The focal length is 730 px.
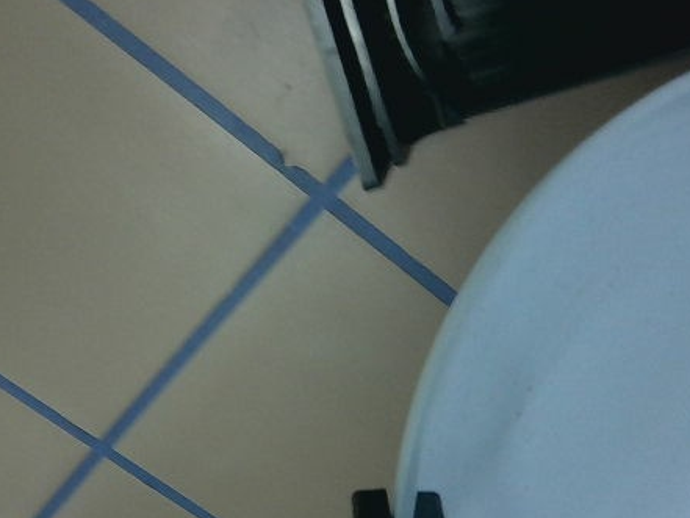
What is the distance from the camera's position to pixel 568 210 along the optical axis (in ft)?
0.517

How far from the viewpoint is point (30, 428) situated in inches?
18.57

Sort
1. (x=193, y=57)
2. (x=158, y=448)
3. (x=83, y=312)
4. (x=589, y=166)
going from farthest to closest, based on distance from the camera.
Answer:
(x=158, y=448), (x=83, y=312), (x=193, y=57), (x=589, y=166)

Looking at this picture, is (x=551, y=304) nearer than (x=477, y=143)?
Yes

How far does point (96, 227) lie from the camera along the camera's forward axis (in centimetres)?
40.3

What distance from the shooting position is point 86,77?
1.208 feet

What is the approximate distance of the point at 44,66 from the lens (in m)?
0.369

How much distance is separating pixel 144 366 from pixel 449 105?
245 mm

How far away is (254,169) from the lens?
37.8 cm

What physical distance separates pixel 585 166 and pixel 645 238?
2.5 cm

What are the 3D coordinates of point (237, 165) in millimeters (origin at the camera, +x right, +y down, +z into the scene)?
(-56, -49, 378)

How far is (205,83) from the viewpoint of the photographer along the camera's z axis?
1.189 feet

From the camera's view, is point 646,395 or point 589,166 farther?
point 646,395

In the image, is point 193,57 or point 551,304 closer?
point 551,304

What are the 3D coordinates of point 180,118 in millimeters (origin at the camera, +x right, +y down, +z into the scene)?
(-84, -72, 371)

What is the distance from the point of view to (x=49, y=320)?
1.422 ft

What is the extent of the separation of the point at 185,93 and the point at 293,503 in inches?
10.64

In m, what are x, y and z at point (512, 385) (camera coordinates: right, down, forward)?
(0.039, 0.030, 0.170)

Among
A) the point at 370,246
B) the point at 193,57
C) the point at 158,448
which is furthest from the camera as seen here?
the point at 158,448

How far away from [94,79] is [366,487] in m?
0.290

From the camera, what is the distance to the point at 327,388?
0.431 metres

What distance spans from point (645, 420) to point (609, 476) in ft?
0.057

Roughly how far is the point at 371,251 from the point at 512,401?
22.3 centimetres
